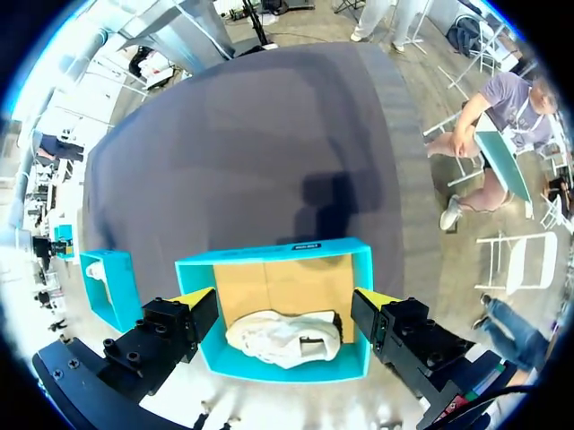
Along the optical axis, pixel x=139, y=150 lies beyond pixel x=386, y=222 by 5.4 in.
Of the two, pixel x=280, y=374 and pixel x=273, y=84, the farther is pixel x=273, y=84.
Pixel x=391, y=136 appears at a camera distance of 15.6 in.
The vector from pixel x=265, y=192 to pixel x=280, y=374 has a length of 17.3 in.
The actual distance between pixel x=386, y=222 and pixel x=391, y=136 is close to 8.7 in.
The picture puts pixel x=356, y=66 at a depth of 16.0 in.
